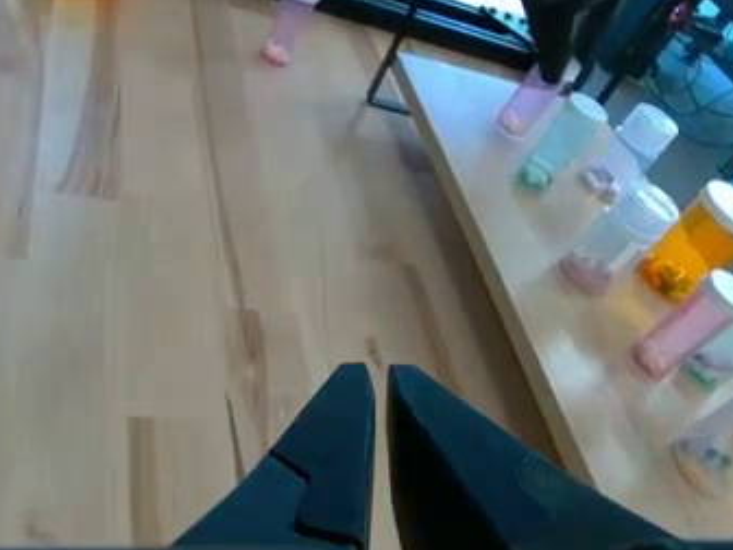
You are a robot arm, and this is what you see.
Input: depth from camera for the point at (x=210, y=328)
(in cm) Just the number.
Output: 33.7
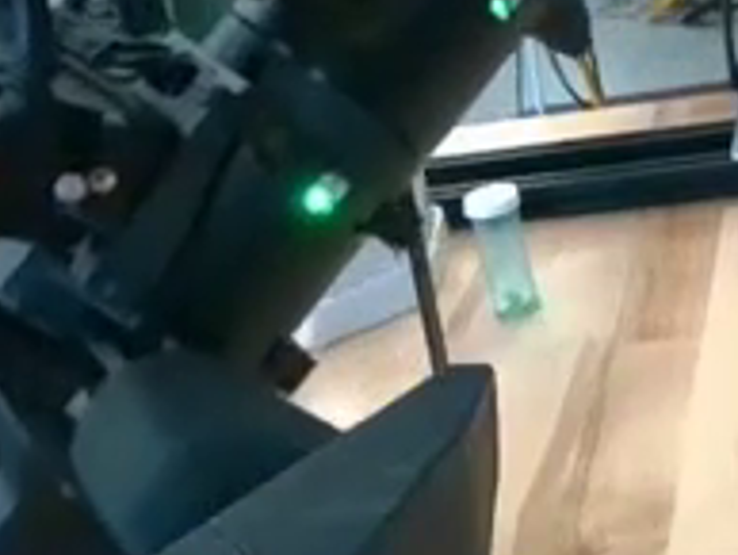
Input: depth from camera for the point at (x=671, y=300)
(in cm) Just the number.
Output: 58.3
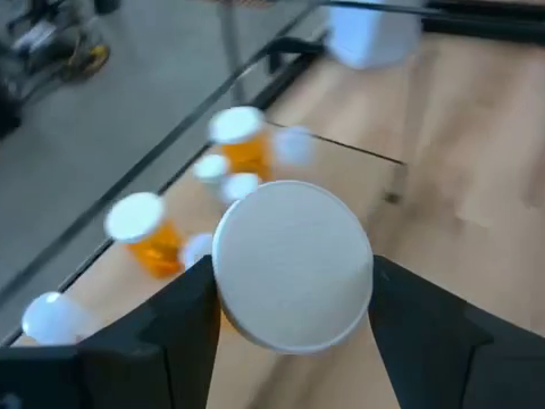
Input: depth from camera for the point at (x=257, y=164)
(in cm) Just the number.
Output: 34.9
